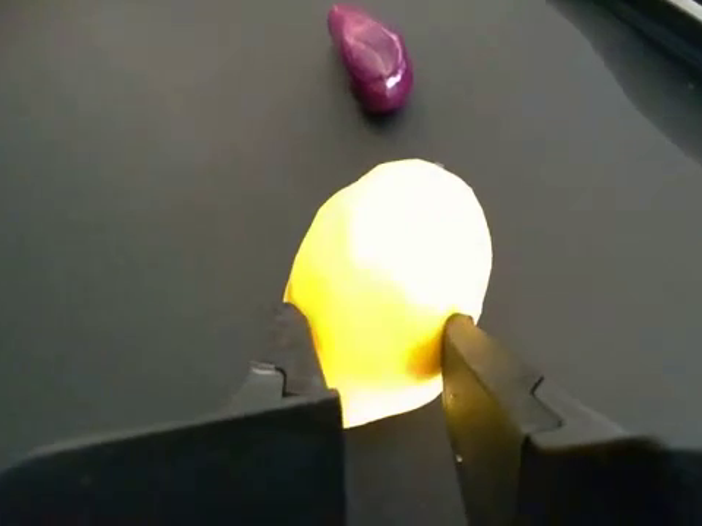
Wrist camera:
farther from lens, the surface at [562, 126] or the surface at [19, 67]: the surface at [19, 67]
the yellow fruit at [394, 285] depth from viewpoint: 10 centimeters
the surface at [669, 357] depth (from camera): 13 centimeters
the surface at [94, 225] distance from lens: 18 centimeters
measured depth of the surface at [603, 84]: 18 centimeters
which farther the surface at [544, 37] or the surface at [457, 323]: the surface at [544, 37]
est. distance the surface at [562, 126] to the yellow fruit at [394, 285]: 11 centimeters
